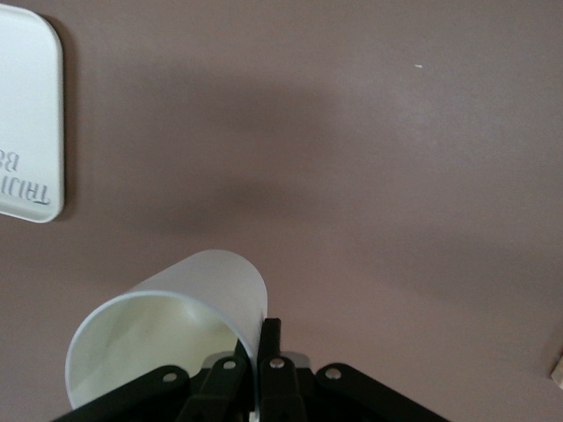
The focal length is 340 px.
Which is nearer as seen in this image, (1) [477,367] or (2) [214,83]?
(2) [214,83]

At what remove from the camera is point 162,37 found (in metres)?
0.320

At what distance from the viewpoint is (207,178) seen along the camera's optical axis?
355 millimetres

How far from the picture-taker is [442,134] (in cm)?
30.6

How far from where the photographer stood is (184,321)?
19.9 centimetres

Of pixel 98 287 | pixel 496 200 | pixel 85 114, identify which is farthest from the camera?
pixel 98 287

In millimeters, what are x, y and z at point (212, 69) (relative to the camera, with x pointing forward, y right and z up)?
(321, -67, 136)

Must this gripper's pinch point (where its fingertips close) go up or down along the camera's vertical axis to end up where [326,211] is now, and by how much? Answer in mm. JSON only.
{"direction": "up", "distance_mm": 61}

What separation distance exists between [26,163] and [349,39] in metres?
0.371

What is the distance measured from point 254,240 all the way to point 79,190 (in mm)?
209

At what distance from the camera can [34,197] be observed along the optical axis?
1.285 feet

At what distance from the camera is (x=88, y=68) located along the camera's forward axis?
0.340 m

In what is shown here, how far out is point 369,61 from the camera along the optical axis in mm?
298

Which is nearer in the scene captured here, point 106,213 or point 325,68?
point 325,68

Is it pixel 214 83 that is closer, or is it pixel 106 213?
pixel 214 83

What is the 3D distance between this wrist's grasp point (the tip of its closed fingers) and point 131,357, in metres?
0.063

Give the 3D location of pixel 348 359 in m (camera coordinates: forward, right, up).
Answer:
(0.393, 0.075, -0.170)

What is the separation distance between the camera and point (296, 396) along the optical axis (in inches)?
3.67

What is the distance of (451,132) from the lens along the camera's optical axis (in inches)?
12.00

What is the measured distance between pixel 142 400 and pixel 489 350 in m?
0.383

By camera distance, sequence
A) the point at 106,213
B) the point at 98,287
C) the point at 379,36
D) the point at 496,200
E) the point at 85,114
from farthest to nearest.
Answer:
the point at 98,287, the point at 106,213, the point at 85,114, the point at 496,200, the point at 379,36

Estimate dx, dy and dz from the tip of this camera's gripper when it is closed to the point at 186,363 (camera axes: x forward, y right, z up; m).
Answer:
(0.021, -0.043, -0.023)

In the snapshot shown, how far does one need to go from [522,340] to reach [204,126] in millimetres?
396

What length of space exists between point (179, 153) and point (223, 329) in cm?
21.0

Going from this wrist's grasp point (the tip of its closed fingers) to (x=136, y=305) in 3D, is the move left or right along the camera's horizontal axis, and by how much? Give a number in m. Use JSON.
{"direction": "left", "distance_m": 0.064}

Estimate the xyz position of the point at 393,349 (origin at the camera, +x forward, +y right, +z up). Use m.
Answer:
(0.380, 0.123, -0.154)

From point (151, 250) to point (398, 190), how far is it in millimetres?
277
